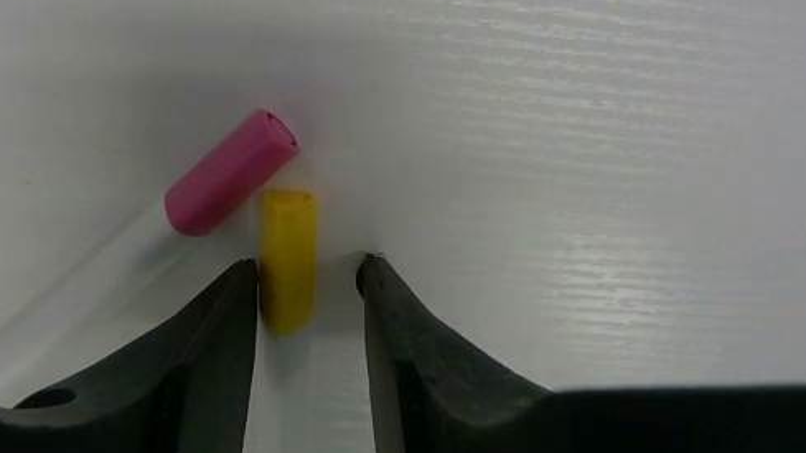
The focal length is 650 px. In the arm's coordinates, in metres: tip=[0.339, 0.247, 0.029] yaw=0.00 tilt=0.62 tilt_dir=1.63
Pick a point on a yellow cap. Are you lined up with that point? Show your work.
Yellow cap: pixel (290, 210)
Where the gripper would land if it went straight down: (310, 273)
Offset right in the picture ≈ -0.003 m
Offset up in the picture ≈ 0.017 m
Picture right, in the arm's axes = (cos(yaw), sin(yaw)) = (cos(0.00), sin(0.00)) = (1.000, 0.000)
Picture up, in the arm's axes = (-sin(yaw), cos(yaw)) = (0.000, 1.000)
Move = offset right × picture right + offset up × picture up = -0.003 × (1.000, 0.000) + 0.017 × (0.000, 1.000) = (-0.003, 0.017) m
Target = tip + move = (0.339, 0.247) + (-0.003, 0.017) = (0.336, 0.264) m
Distance to move = √((-0.003)² + 0.017²) = 0.017 m
Lined up (within 0.02 m)? 0.017 < 0.02, so yes
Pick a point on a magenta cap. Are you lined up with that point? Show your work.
Magenta cap: pixel (248, 158)
Where the gripper would land if it went straight down: (310, 273)
Offset right in the picture ≈ -0.011 m
Offset up in the picture ≈ 0.028 m
Picture right, in the arm's axes = (cos(yaw), sin(yaw)) = (cos(0.00), sin(0.00)) = (1.000, 0.000)
Picture up, in the arm's axes = (-sin(yaw), cos(yaw)) = (0.000, 1.000)
Move = offset right × picture right + offset up × picture up = -0.011 × (1.000, 0.000) + 0.028 × (0.000, 1.000) = (-0.011, 0.028) m
Target = tip + move = (0.339, 0.247) + (-0.011, 0.028) = (0.328, 0.275) m
Distance to move = √((-0.011)² + 0.028²) = 0.030 m
Lined up (within 0.02 m)? 0.030 ≥ 0.02, so no
